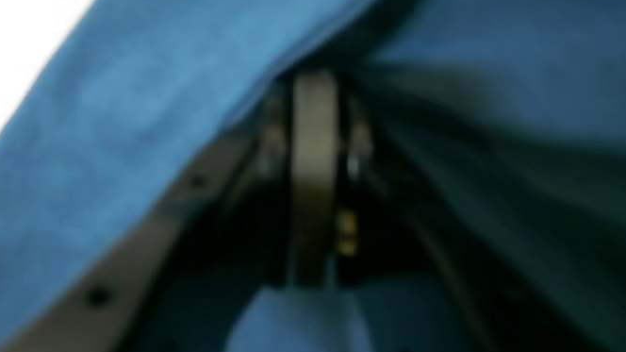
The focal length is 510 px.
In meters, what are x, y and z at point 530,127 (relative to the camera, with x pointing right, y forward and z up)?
(0.055, 0.130, 0.012)

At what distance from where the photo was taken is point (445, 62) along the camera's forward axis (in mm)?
133

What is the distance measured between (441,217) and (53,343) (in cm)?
5.4

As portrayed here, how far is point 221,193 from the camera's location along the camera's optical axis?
8.3cm

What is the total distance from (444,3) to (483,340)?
9.3 cm

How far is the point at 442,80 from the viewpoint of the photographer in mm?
134

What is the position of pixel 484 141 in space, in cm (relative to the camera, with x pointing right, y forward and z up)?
(4.4, 13.4, 0.9)

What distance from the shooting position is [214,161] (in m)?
0.091

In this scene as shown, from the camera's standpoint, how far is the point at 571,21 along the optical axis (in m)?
0.121

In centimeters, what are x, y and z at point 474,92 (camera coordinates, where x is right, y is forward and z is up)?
(4.2, 13.3, 2.2)

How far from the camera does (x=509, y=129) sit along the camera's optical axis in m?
0.132

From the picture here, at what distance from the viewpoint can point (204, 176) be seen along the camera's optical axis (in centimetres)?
8.8

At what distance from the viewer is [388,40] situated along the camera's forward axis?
13.4 centimetres

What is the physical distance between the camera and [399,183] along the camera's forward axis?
0.086 metres
